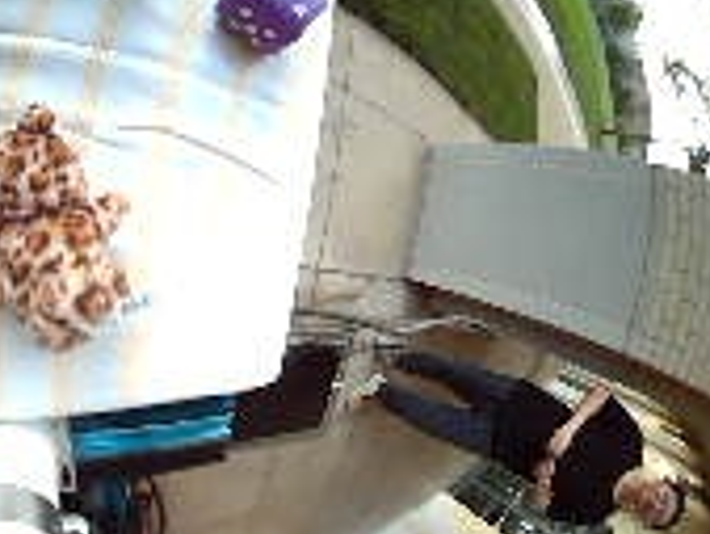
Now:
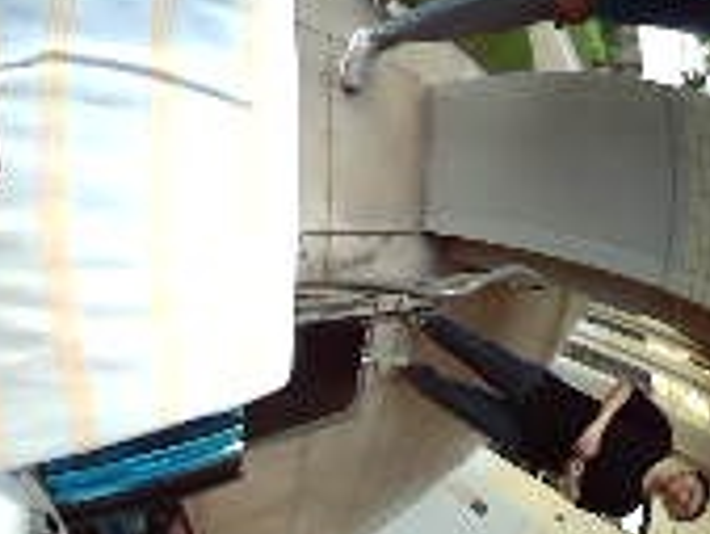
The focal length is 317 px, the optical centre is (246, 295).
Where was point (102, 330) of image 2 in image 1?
[160, 319]
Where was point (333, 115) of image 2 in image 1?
[341, 164]
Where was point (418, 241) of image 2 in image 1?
[399, 286]
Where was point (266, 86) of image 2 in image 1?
[294, 168]
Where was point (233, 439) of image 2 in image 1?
[221, 426]
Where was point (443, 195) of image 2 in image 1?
[428, 247]
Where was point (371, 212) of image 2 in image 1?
[360, 255]
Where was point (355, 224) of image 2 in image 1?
[343, 264]
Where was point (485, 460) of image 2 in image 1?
[443, 504]
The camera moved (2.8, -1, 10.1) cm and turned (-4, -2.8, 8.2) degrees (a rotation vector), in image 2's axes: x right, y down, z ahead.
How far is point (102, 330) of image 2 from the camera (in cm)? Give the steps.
In image 1: (160, 319)
Lens distortion: too large to triangulate
Estimated depth: about 18.9 cm
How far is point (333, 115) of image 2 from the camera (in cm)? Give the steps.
In image 1: (341, 164)
Lens distortion: too large to triangulate
Estimated depth: about 109.9 cm
